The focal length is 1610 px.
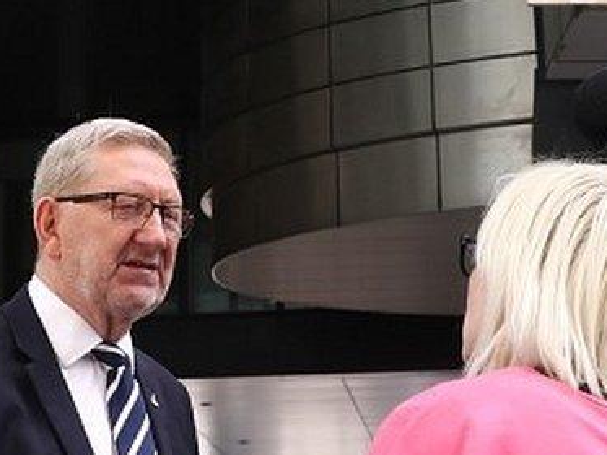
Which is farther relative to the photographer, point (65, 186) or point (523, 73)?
point (523, 73)

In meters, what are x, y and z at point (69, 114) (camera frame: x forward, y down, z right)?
(17.90, -1.24, -2.57)

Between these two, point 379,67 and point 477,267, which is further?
point 379,67

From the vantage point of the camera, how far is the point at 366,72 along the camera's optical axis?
11987 millimetres

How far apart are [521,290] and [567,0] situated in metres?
8.04

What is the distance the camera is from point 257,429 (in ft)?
63.6

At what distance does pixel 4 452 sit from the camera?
9.21 feet

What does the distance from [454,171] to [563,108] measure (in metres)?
1.13

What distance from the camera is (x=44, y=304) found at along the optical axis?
310 cm

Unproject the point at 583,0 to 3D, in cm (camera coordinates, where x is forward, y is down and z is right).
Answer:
(952, -135, 166)

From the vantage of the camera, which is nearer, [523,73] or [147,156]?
[147,156]

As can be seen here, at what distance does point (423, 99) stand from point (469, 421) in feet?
33.9

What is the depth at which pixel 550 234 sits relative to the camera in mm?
1730

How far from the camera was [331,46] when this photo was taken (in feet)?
39.8

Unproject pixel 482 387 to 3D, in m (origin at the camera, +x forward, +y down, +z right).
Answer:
(1.63, 0.16, 0.18)

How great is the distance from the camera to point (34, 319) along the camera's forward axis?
3063 millimetres

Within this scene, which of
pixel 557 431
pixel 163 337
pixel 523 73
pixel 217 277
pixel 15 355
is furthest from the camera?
pixel 163 337

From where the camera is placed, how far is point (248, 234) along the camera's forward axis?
42.0 feet

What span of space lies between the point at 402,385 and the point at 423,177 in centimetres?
526

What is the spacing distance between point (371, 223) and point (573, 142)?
6.24 feet

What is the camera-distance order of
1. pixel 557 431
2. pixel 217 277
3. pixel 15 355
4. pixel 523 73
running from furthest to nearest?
pixel 217 277
pixel 523 73
pixel 15 355
pixel 557 431

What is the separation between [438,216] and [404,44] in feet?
4.26

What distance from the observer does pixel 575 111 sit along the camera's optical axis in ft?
7.80
